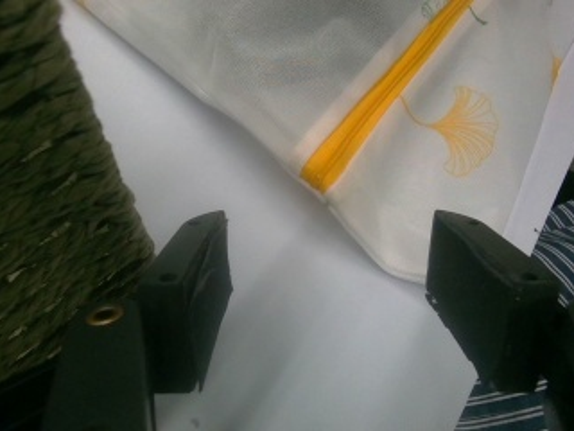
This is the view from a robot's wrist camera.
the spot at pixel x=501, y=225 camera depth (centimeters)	18.5
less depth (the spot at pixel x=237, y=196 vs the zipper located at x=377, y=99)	spot at pixel x=237, y=196
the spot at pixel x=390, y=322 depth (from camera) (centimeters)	15.1
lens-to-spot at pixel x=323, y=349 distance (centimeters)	14.2
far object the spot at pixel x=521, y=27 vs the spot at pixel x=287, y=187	spot at pixel x=521, y=27
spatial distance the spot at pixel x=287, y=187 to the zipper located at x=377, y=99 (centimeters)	8.1
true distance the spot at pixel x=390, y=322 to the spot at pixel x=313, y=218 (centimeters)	5.4
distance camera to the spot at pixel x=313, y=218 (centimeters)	17.3
